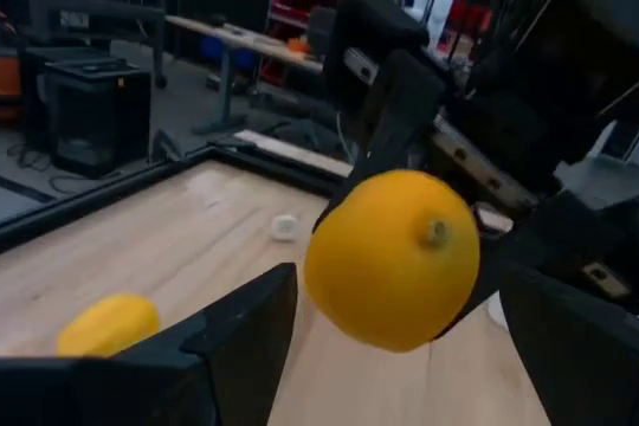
Quick check: width of the yellow fruit @ 392,264?
A. 5 centimeters
B. 22 centimeters
C. 3 centimeters
D. 11 centimeters

A

